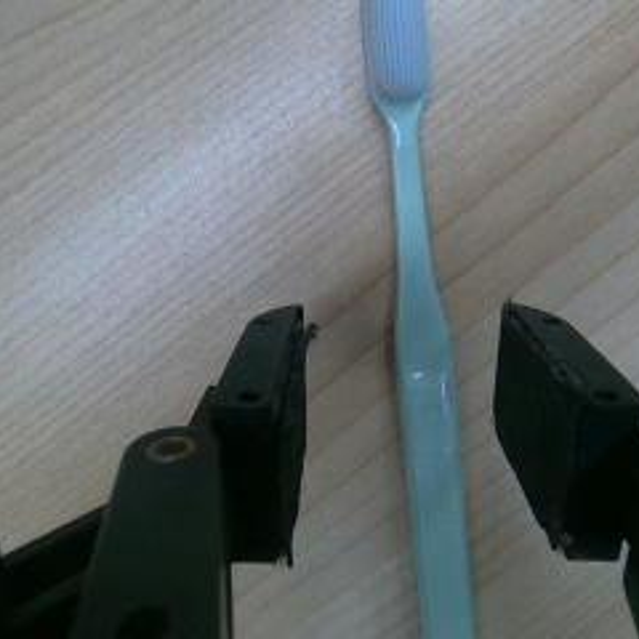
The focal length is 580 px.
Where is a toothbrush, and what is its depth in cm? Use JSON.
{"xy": [395, 51], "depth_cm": 10.9}
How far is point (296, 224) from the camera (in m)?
0.13
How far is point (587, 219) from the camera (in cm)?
12.6
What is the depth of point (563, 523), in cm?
7.7
